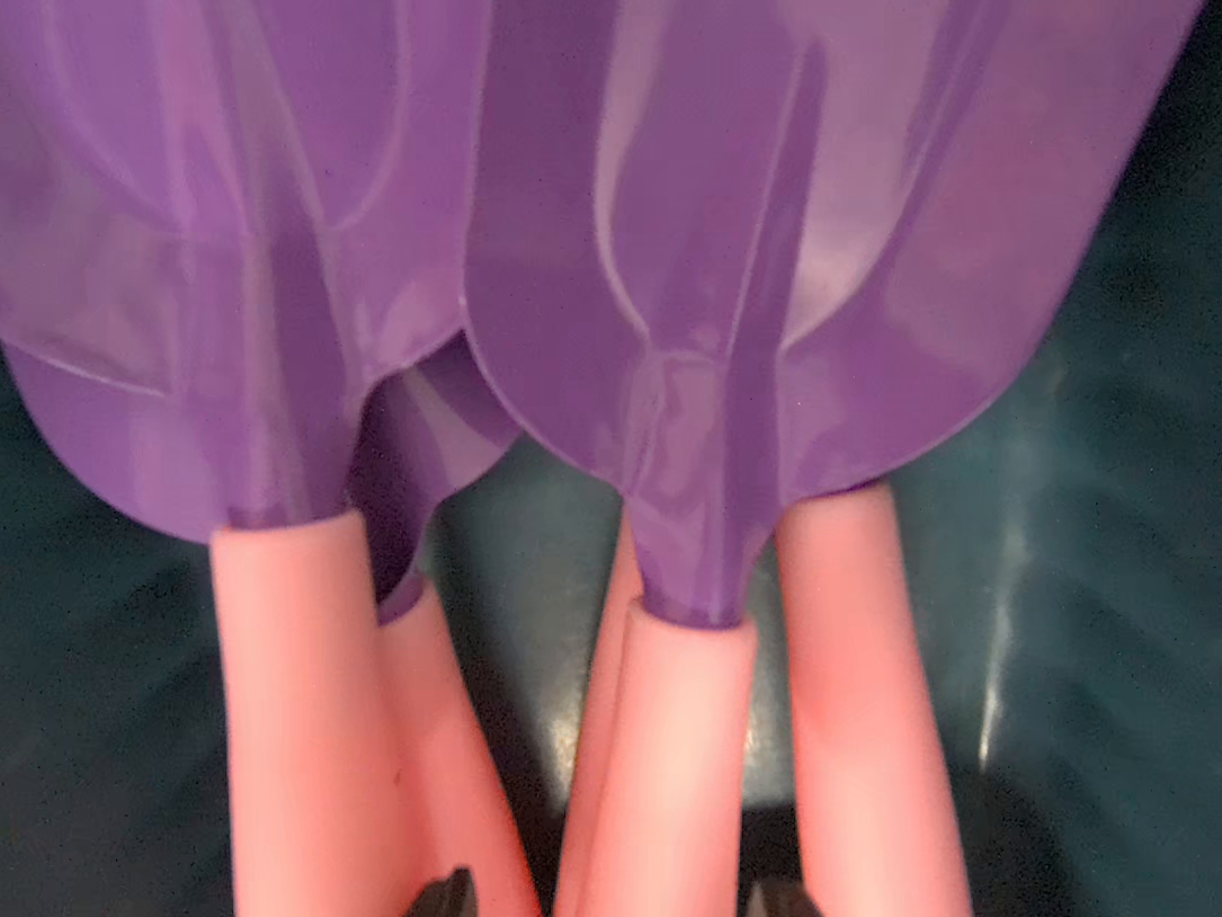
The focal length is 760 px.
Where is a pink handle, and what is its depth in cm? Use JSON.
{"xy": [875, 801], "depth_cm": 10.0}
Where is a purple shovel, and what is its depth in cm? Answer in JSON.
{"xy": [846, 17], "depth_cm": 7.4}
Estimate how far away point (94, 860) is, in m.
0.109
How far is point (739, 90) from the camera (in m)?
0.078
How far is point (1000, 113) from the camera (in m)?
0.079
